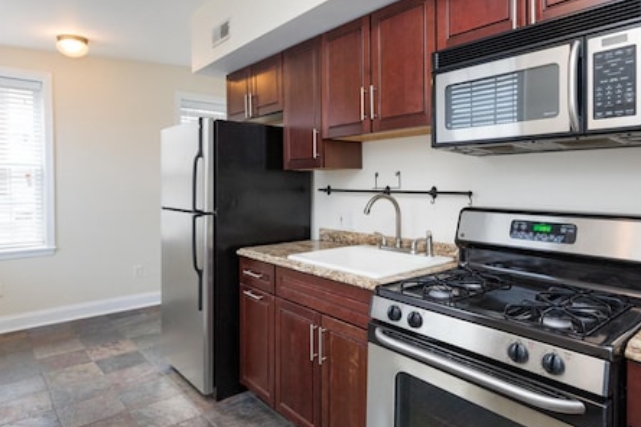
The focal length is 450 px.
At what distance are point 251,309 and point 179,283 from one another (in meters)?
0.59

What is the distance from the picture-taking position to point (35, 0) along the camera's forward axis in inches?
121

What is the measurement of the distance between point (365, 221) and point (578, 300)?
1.46m

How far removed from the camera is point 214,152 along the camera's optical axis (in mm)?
2662

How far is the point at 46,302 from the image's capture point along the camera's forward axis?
439 centimetres

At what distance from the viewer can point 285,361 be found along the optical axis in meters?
2.41

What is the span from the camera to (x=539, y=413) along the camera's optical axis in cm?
127

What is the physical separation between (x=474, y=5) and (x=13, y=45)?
4.05m

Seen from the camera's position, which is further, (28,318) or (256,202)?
(28,318)

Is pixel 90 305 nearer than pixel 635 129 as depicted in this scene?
No

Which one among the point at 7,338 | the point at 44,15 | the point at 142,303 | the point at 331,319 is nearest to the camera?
the point at 331,319

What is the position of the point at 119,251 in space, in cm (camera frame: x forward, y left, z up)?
(472, 202, -37)

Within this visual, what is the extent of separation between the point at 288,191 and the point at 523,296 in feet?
5.74

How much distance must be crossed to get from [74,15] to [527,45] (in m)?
3.24

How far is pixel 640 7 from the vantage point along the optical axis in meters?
1.25

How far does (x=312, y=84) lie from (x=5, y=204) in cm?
325

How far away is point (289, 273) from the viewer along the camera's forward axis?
2.35 m

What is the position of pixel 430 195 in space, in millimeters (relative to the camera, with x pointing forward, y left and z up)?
(2369, -590, 99)

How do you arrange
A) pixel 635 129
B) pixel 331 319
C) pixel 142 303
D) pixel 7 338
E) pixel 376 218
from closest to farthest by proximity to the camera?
pixel 635 129
pixel 331 319
pixel 376 218
pixel 7 338
pixel 142 303

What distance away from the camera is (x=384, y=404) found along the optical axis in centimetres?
175

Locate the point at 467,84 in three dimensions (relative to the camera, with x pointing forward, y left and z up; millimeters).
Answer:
(1710, -575, 506)

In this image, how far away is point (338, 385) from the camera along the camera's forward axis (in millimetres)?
2056

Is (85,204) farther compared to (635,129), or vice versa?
(85,204)
